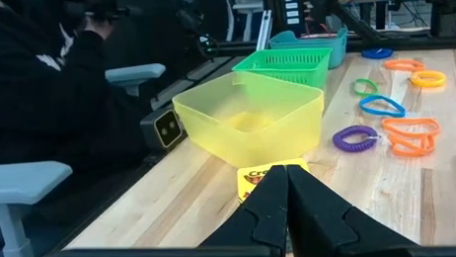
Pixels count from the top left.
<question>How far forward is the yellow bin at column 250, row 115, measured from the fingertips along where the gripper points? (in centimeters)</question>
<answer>The yellow bin at column 250, row 115 is 38.6 centimeters ahead.</answer>
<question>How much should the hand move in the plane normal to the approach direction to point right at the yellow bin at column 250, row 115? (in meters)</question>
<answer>Move 0.028 meters left and 0.101 meters down.</answer>
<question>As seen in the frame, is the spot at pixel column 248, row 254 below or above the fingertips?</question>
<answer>In the frame, the spot at pixel column 248, row 254 is below the fingertips.</answer>
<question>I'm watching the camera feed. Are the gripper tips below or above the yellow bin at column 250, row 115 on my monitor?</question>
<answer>In the picture, the gripper tips are below the yellow bin at column 250, row 115.</answer>
